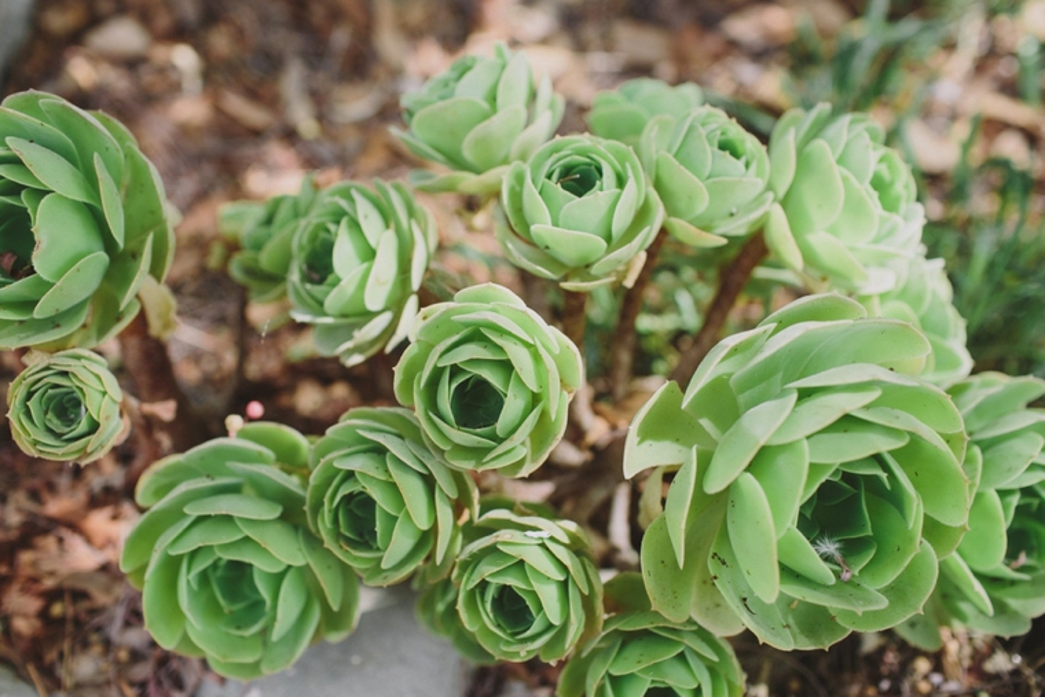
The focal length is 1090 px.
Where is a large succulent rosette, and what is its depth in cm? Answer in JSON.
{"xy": [803, 480], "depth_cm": 38.6}
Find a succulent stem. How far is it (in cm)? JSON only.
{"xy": [629, 322], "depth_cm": 55.7}
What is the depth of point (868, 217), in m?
0.48
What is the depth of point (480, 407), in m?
0.46
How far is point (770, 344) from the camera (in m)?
0.41
